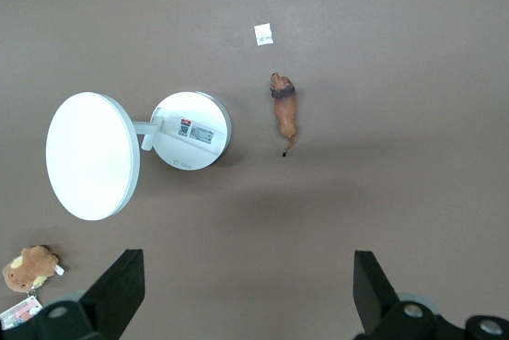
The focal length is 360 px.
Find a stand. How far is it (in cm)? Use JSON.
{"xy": [191, 132], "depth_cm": 53.2}
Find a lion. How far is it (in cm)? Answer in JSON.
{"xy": [285, 111], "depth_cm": 50.1}
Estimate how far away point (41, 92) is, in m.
0.565
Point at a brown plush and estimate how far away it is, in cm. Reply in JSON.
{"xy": [30, 268], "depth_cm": 57.0}
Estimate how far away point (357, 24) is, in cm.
52.9
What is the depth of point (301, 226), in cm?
57.2
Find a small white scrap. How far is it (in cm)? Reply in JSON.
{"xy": [262, 36], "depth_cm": 53.7}
